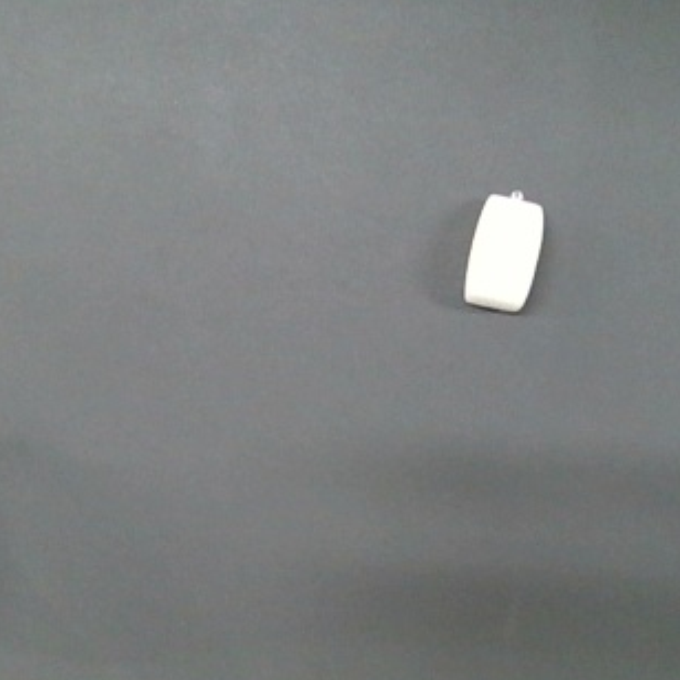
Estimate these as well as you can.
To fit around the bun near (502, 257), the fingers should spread 0.040 m.
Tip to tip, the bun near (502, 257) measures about 0.070 m.
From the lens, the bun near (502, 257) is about 0.484 m away.
